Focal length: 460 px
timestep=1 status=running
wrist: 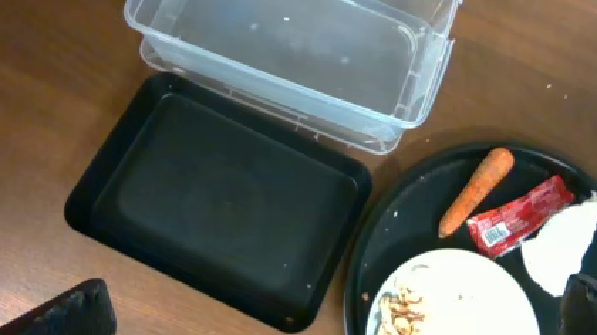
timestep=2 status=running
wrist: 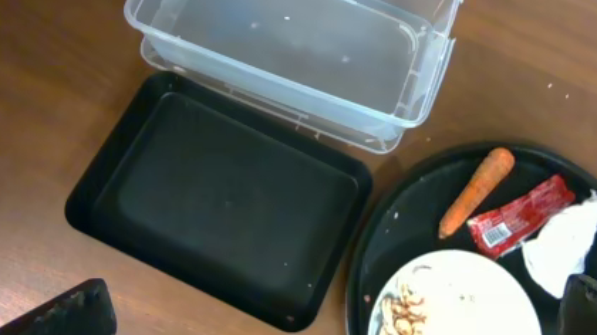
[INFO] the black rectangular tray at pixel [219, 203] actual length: 28.0 cm.
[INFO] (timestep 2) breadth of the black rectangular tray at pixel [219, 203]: 19.8 cm.
